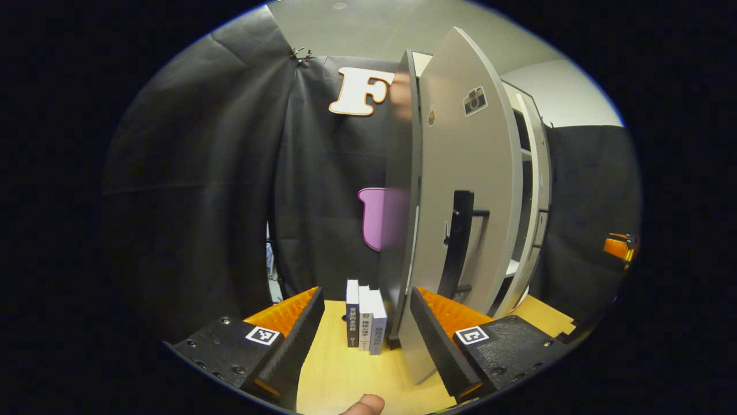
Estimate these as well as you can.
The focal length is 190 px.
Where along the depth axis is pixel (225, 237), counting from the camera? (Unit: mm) 371 mm
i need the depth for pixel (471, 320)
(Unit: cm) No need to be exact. 8 cm
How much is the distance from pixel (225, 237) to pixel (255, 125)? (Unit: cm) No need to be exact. 39 cm
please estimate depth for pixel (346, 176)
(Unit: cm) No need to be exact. 71 cm
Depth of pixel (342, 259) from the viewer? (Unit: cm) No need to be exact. 76 cm
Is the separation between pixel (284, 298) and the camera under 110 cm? yes
